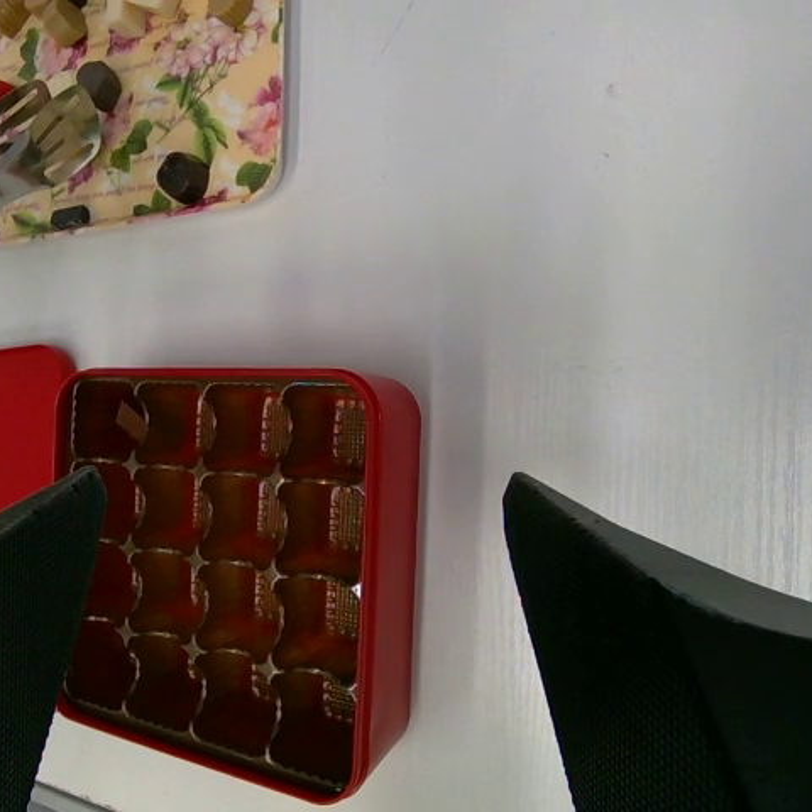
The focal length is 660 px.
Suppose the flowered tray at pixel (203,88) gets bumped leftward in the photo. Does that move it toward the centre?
no
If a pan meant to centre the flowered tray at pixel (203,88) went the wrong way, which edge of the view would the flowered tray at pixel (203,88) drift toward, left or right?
left
